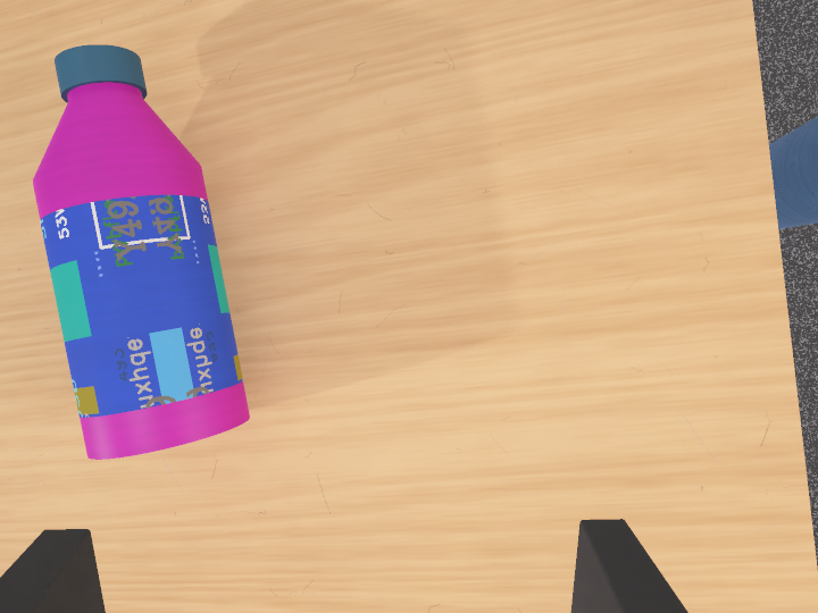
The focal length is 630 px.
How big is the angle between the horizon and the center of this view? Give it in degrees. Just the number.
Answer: 76
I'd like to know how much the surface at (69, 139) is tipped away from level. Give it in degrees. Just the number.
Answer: 30
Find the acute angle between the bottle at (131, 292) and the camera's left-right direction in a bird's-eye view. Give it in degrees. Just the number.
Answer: 79
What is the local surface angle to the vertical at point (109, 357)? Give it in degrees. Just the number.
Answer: 84
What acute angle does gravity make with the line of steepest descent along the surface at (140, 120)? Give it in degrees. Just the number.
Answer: 22
